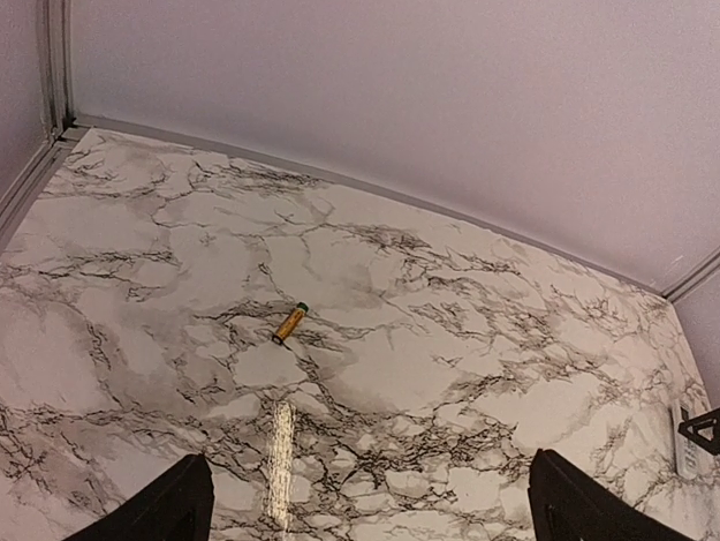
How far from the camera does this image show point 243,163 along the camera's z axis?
1.386ft

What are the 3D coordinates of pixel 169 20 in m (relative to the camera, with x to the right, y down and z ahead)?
(-0.206, -0.270, 0.326)

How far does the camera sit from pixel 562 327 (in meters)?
0.466

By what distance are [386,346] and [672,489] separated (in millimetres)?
481

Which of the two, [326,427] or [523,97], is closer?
[326,427]

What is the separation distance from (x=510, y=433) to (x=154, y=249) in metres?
0.377

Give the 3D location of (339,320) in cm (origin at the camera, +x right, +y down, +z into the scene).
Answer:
(-1.9, 4.4, 34.7)

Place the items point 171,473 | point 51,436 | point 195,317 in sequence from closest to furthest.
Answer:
point 171,473 → point 51,436 → point 195,317

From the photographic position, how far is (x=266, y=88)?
403 millimetres

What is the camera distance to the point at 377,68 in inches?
15.32

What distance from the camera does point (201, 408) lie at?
25.5 cm

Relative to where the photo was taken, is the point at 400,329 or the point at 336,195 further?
the point at 336,195

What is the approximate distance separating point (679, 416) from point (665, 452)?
108 mm

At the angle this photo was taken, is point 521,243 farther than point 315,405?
Yes

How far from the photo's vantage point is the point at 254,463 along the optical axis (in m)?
0.246

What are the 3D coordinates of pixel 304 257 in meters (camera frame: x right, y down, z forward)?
(-0.054, -0.012, 0.375)

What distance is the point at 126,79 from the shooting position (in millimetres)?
373

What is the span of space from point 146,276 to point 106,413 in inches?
4.81

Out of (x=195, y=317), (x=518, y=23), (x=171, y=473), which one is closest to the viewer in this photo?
(x=171, y=473)

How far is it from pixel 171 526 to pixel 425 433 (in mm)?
272

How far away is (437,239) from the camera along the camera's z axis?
46.8 centimetres

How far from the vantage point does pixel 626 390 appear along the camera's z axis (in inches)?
17.51

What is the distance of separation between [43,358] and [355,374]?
25.7 centimetres
